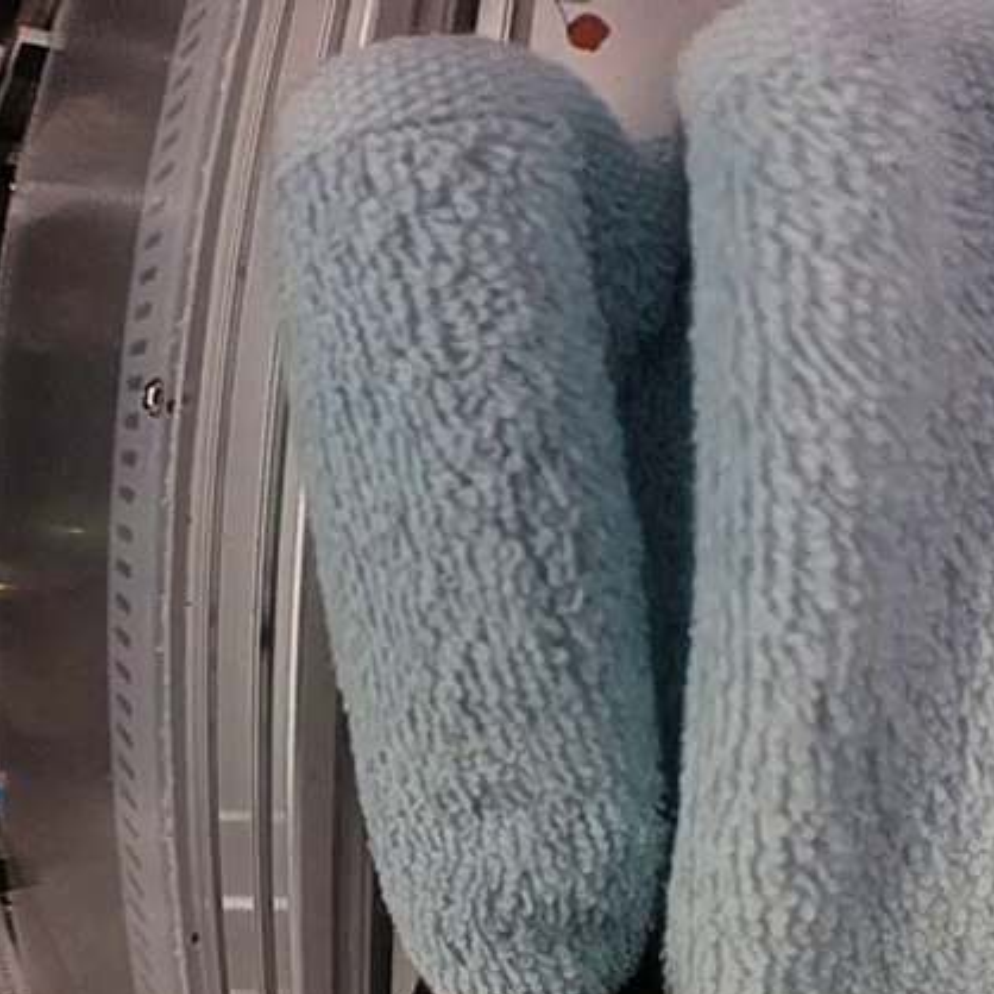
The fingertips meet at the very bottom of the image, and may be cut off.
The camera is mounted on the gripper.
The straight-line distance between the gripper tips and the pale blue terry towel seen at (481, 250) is 8.4 cm.
